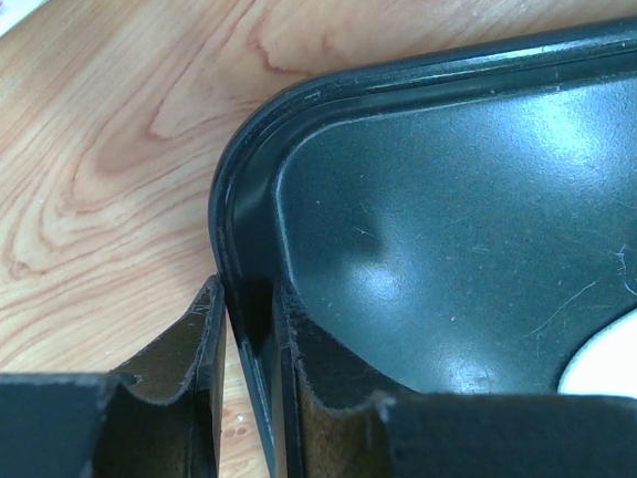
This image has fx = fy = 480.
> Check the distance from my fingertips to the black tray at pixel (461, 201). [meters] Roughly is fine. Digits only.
0.07
